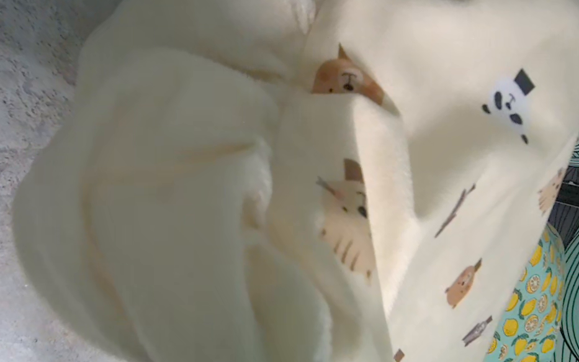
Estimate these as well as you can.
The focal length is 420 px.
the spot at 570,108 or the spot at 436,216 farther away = spot at 570,108
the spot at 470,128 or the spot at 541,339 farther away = spot at 541,339
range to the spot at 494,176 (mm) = 194
